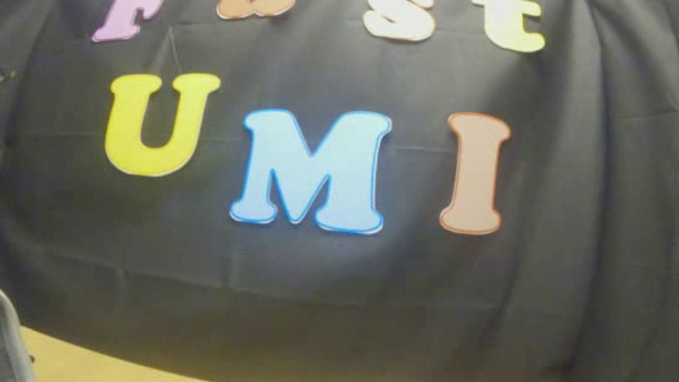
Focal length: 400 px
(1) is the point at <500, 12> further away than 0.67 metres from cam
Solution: Yes.
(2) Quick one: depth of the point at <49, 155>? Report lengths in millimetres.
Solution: 899 millimetres.
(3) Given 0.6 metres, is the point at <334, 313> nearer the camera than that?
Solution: No.
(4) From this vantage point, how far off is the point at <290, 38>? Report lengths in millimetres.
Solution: 936 millimetres.
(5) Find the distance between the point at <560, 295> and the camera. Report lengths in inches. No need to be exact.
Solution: 31 inches.
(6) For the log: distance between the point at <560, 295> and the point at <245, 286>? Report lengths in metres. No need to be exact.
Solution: 0.74 metres.
